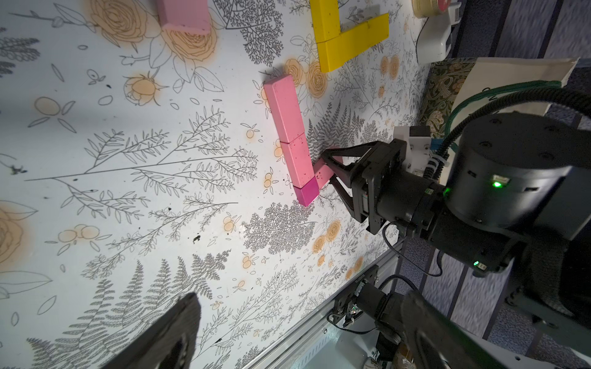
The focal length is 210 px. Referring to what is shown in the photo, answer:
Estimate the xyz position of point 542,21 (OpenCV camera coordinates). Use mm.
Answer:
(567, -354, 480)

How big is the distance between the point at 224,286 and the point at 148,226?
11.0cm

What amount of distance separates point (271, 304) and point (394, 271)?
631mm

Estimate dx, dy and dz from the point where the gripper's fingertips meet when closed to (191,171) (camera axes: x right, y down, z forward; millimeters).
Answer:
(-93, -60, 85)

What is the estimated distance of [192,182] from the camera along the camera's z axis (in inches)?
7.19

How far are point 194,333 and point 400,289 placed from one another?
80.5cm

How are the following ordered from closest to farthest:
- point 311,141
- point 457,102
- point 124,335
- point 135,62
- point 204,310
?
point 135,62, point 124,335, point 204,310, point 311,141, point 457,102

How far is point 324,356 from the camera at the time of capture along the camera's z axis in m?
0.49

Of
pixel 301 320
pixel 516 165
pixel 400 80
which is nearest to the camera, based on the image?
pixel 516 165

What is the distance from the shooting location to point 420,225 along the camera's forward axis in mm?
197

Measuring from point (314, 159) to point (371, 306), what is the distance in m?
0.39

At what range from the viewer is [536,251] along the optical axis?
0.462 feet

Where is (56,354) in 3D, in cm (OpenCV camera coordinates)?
(-17.2, 11.4, 14.7)

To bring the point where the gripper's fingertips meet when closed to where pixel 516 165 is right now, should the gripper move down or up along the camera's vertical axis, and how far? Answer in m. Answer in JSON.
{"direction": "up", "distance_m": 0.060}

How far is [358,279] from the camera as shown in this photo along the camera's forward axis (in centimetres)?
51.5

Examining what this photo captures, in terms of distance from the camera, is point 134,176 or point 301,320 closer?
point 134,176

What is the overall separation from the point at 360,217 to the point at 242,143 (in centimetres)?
15.3

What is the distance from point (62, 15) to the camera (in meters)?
0.11

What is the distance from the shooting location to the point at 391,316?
0.45 metres

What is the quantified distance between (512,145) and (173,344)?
0.20m

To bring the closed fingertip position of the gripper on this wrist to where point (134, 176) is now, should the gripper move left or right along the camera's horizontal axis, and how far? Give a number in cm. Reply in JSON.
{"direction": "left", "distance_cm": 12.1}

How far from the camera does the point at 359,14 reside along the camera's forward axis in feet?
0.92

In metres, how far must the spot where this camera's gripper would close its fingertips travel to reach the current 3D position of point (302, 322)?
0.35

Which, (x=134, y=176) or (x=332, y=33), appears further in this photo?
(x=332, y=33)

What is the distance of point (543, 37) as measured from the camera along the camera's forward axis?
481 mm

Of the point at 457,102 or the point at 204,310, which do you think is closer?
the point at 204,310

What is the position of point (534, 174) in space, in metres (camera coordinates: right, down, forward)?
(0.131, -0.005, 0.115)
